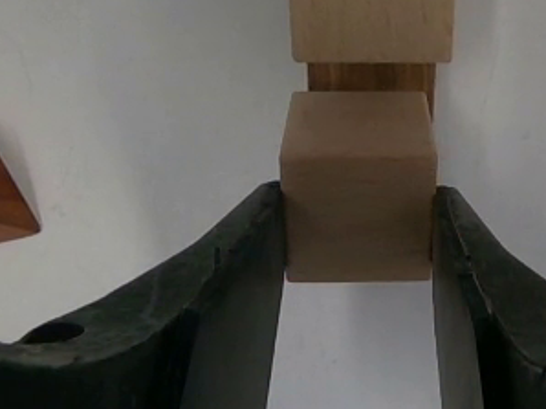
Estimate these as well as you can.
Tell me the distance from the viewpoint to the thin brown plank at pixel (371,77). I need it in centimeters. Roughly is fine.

14 cm

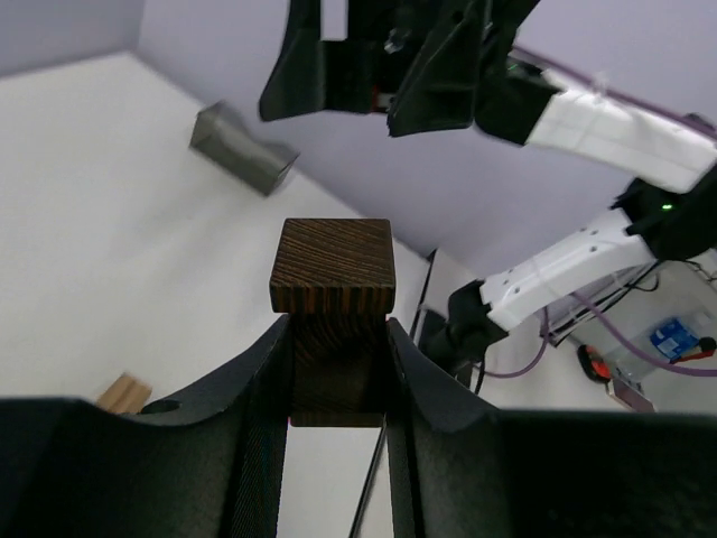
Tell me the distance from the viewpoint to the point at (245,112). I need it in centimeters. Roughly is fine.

84 cm

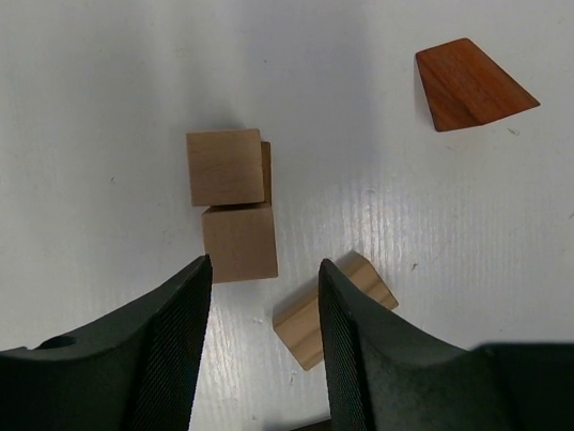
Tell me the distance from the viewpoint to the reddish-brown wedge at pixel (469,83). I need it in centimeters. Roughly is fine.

19 cm

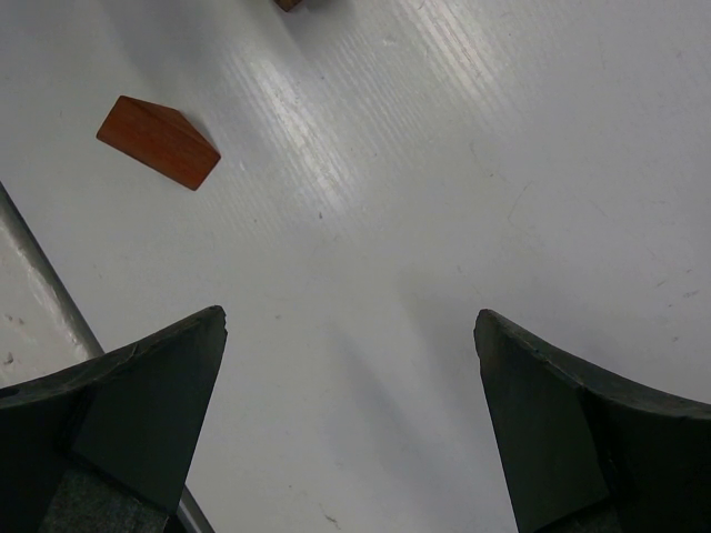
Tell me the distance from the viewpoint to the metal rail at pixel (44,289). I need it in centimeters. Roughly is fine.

31 cm

